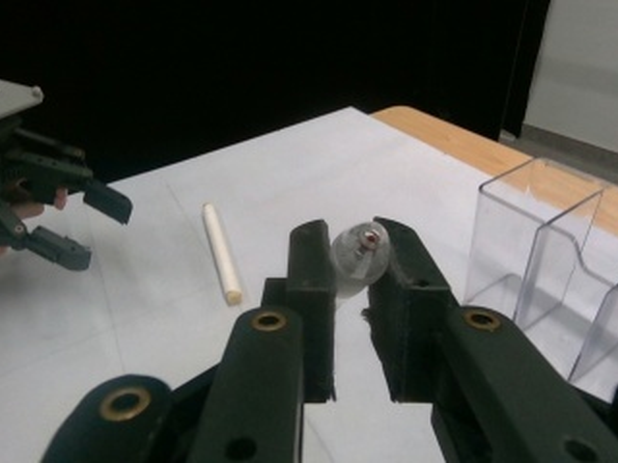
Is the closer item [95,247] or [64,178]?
[64,178]

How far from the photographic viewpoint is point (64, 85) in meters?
0.836

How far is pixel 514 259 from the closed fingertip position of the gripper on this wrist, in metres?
0.173

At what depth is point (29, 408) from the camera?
0.917 ft

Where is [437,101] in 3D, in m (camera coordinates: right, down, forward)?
(0.462, -0.469, 1.502)

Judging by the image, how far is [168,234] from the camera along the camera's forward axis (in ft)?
1.392

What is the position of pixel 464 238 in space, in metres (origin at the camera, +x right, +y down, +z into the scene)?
(0.137, 0.006, 0.369)

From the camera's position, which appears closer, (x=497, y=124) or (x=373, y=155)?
(x=373, y=155)

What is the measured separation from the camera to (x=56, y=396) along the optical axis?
11.20 inches

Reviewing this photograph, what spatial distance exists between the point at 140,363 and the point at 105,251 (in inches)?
6.14

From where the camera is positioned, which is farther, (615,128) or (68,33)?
(615,128)

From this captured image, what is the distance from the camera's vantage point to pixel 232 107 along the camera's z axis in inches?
41.88

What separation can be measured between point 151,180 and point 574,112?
171.9 centimetres

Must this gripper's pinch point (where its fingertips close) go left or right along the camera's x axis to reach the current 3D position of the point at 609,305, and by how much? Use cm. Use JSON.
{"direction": "right", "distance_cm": 13.7}

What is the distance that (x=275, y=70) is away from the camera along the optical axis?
42.63 inches

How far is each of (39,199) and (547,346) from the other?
0.389 metres

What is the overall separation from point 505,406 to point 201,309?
309 millimetres

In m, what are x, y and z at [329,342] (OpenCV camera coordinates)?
(0.004, 0.020, 0.077)

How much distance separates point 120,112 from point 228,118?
0.260 m

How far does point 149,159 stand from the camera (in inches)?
39.48

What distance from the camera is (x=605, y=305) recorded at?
8.00 inches

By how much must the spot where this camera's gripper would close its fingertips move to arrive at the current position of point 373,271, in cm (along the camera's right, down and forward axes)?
(0.4, 0.2, -2.5)

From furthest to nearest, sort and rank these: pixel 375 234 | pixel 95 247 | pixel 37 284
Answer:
pixel 95 247 > pixel 37 284 > pixel 375 234

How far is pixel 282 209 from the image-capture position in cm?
43.8

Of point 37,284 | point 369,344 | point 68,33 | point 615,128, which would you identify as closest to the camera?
point 369,344

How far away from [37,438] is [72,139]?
78.0 centimetres

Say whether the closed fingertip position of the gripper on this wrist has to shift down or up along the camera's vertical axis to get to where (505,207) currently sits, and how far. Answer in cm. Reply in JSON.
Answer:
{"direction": "up", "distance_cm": 2.0}
